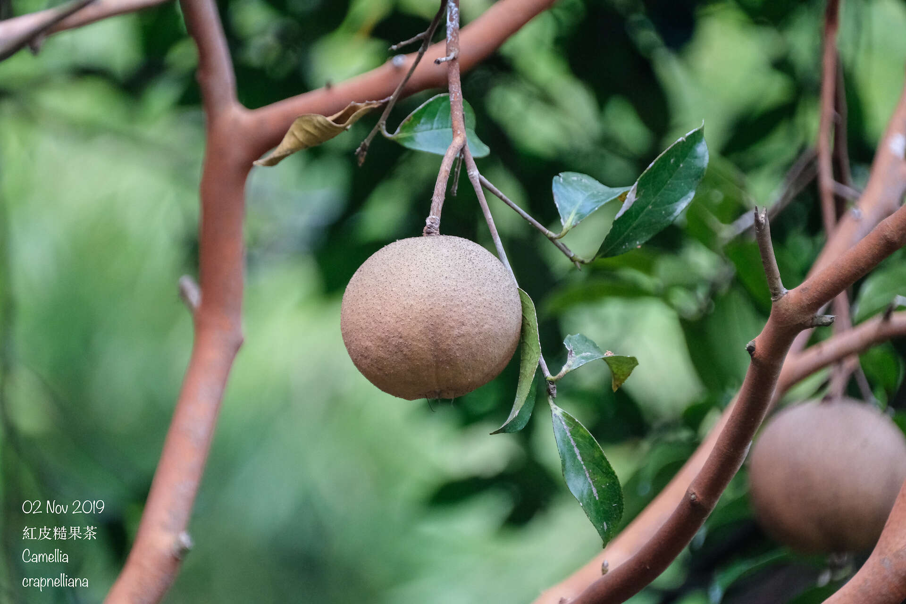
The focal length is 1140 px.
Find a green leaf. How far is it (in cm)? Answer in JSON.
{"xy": [588, 473], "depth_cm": 54.9}
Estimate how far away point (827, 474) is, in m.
0.795
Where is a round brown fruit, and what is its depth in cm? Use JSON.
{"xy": [430, 317], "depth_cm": 51.4}
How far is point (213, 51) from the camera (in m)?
0.818
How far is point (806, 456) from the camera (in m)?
0.805
